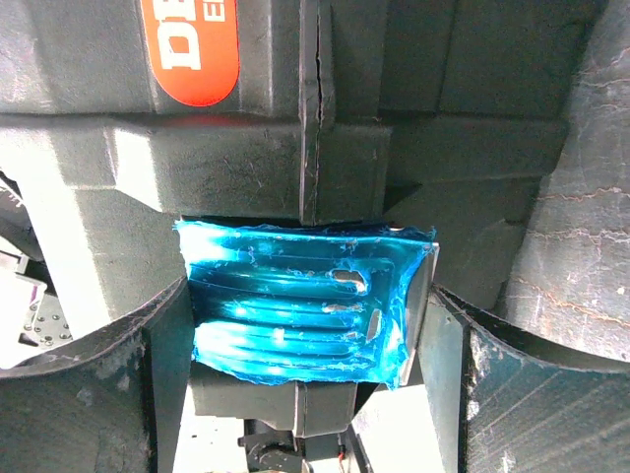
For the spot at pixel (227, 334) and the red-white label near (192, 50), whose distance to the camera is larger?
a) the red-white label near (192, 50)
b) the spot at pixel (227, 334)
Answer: b
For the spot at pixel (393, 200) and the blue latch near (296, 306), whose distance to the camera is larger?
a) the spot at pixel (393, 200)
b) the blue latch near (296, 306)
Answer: a
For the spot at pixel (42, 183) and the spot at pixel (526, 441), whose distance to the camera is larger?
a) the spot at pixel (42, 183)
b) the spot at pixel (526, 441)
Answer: a
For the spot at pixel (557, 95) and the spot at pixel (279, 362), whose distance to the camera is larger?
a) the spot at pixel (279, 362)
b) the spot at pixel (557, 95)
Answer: b
